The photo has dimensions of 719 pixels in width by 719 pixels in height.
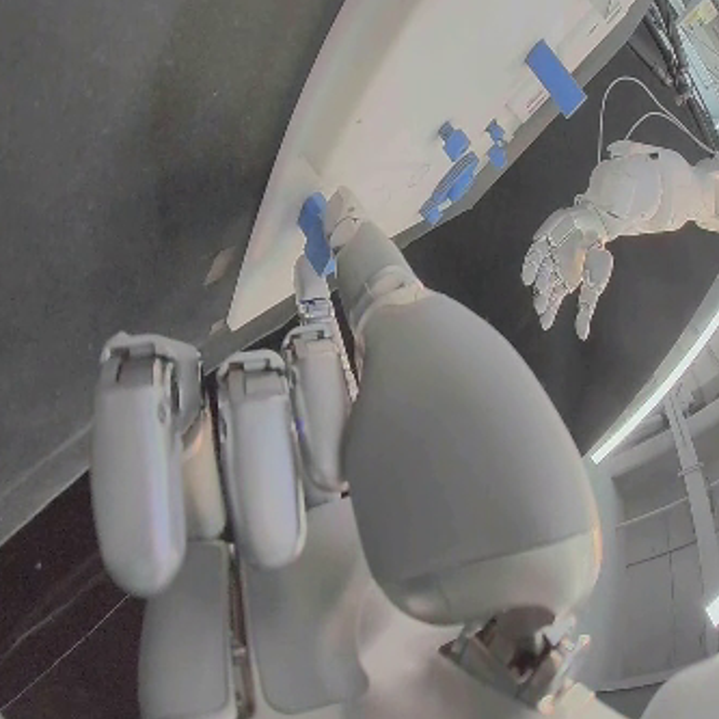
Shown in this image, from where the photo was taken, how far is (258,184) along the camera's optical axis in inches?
4.00

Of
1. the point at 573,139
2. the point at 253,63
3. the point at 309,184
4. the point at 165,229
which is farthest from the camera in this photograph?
the point at 573,139

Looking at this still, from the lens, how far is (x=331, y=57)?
0.07m

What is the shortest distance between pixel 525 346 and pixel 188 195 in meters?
1.20

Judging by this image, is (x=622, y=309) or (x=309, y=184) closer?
(x=309, y=184)

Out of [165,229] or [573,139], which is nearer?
[165,229]

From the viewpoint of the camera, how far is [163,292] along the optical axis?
0.11 metres

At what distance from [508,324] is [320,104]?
3.698ft

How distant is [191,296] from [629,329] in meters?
1.43

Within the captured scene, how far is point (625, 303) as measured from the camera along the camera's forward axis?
86.2 centimetres

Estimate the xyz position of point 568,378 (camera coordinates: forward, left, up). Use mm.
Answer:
(1036, -882, -87)

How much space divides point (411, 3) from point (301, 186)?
0.07m

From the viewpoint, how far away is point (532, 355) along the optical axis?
104.7 centimetres

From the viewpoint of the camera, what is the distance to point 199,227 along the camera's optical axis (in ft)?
0.31

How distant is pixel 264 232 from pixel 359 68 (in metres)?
0.07

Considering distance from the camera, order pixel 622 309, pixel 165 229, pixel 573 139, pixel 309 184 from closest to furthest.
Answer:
pixel 165 229
pixel 309 184
pixel 573 139
pixel 622 309

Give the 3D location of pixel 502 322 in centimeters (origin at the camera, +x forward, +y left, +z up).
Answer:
(103.7, -55.1, 10.7)

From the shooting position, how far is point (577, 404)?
3.482 ft

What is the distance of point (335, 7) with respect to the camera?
0.186 ft

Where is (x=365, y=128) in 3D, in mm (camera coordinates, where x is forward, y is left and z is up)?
(88, -1, 64)

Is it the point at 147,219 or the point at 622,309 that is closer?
the point at 147,219

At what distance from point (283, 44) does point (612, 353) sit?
4.608ft

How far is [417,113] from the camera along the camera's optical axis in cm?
10.3
